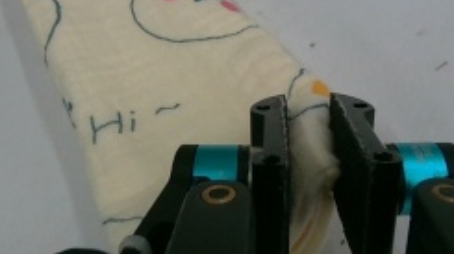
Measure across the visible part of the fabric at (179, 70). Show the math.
True span ≈ 7.3 cm
Edges: (67, 113), (270, 37)
Span in the image = √((270 − 67)² + (113 − 37)²) = 217 px
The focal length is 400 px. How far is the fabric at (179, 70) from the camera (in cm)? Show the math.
Depth = focal length × true span ÷ span in the image = 400 × 7.3 ÷ 217 = 13.5 cm
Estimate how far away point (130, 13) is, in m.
0.160
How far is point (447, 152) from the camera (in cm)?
7.9
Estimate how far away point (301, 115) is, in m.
0.103
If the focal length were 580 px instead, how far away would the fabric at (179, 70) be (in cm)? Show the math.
Depth = focal length × true span ÷ span in the image = 580 × 7.3 ÷ 217 = 19.5 cm
